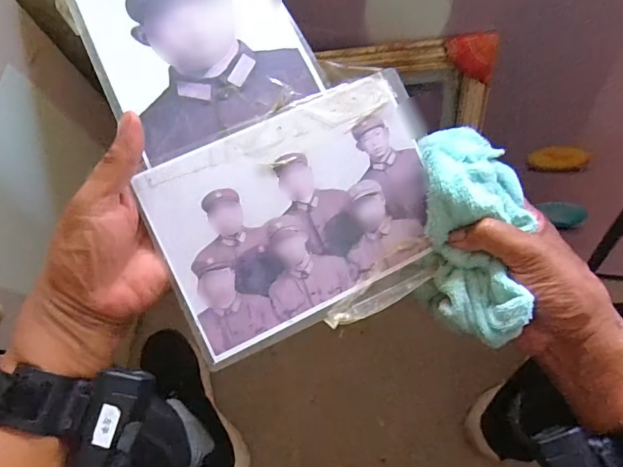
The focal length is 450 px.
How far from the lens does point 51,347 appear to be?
300mm

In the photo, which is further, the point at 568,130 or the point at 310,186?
the point at 568,130

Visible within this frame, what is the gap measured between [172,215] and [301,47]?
16.8cm

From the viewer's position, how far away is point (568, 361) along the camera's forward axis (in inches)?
13.16

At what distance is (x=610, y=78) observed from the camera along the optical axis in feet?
2.182

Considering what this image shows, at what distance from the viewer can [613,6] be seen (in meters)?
0.635

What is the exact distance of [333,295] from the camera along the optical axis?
1.142ft

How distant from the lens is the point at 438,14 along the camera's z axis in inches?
19.28

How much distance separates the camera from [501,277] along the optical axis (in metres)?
0.340

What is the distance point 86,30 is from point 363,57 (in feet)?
0.950

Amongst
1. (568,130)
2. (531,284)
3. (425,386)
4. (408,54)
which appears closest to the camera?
(531,284)

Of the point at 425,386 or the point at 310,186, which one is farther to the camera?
the point at 425,386

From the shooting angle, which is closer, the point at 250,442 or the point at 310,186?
the point at 310,186

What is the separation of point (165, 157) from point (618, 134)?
2.150ft

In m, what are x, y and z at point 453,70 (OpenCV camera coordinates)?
(0.166, -0.192, 0.535)

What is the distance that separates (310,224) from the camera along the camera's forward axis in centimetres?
34.4

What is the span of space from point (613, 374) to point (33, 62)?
25.76 inches

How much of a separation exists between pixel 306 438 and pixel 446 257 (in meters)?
0.581

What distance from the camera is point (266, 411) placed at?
32.88 inches

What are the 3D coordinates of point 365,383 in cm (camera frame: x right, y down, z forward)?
(9.7, 27.2, 84.5)

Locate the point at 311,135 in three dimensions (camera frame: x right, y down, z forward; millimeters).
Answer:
(0, -76, 348)

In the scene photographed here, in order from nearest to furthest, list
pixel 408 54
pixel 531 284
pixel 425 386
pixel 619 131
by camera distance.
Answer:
pixel 531 284, pixel 408 54, pixel 619 131, pixel 425 386

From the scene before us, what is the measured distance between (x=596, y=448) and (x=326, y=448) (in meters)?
0.563
